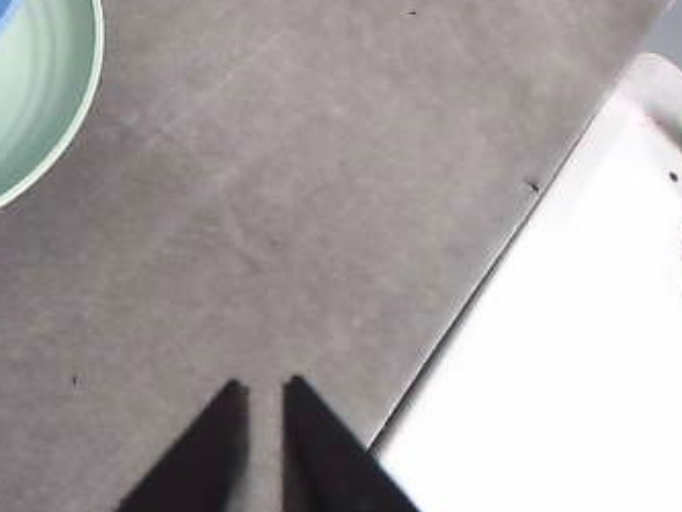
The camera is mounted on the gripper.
From the look of it, the spot at column 5, row 267 is thirty-two centimetres from the camera.
Comparing how far the spot at column 648, row 181 and the spot at column 179, row 168 are from the camera, the nearer is the spot at column 179, row 168.
The camera sees the spot at column 515, row 211 at a depth of forty-six centimetres.
The depth of the spot at column 76, row 406 is thirty-two centimetres.
Between the spot at column 87, row 119 and the spot at column 533, row 70, the one that lies farther from the camera is the spot at column 533, row 70.
